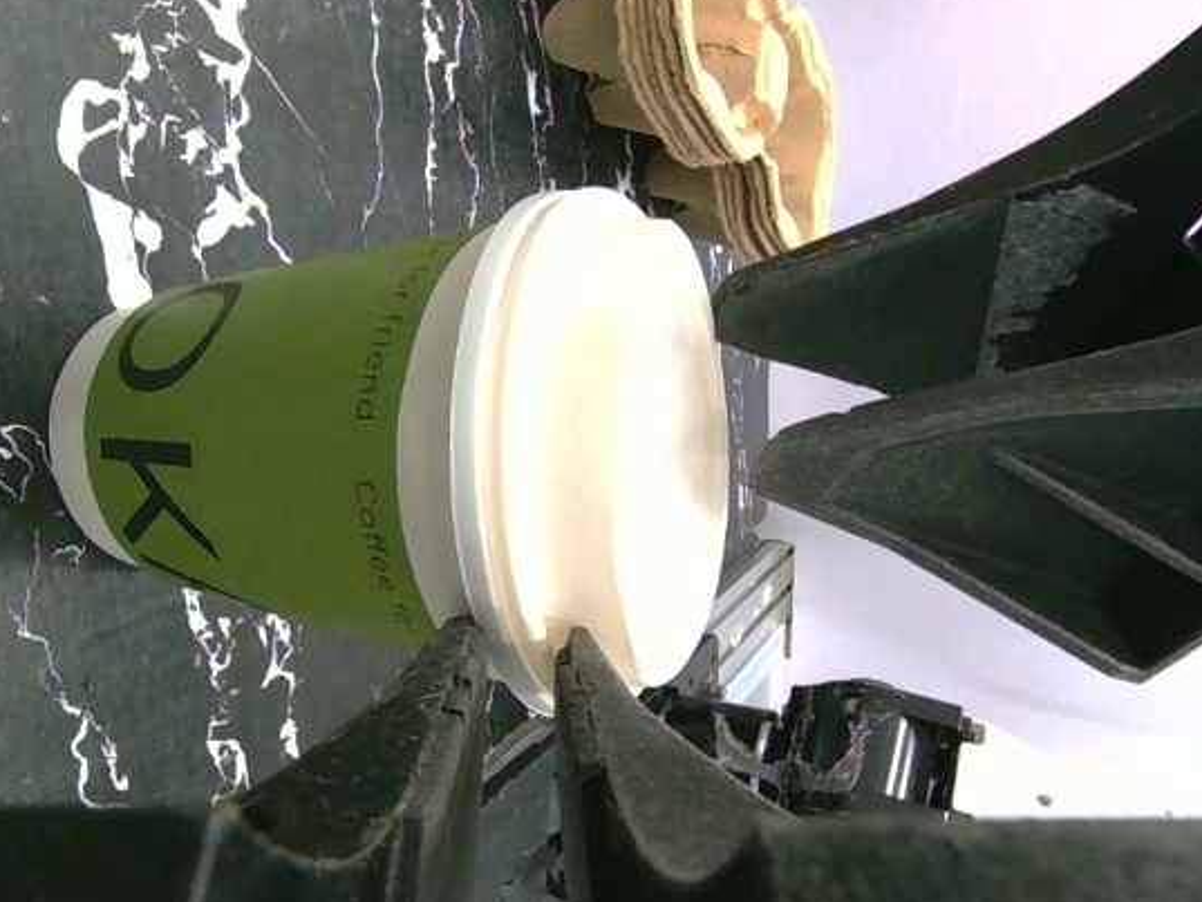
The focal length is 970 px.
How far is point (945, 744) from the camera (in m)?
0.426
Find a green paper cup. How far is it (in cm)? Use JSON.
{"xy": [390, 437], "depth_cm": 14.0}
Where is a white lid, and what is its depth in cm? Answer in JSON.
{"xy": [589, 453], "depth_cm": 14.2}
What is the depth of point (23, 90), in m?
0.183
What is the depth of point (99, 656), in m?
0.209
